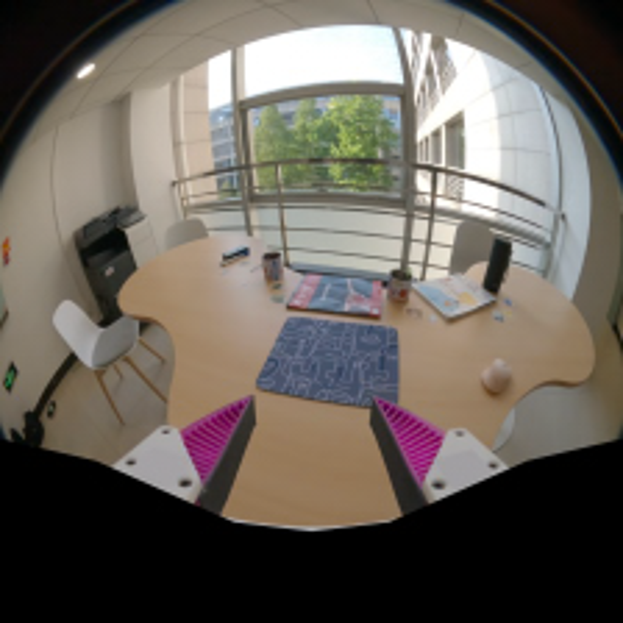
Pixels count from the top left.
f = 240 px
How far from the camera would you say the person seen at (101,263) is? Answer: This photo doesn't show any person.
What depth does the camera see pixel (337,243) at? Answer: I'd say 85.8 in.
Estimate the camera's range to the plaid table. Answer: The camera can't see the plaid table from here.
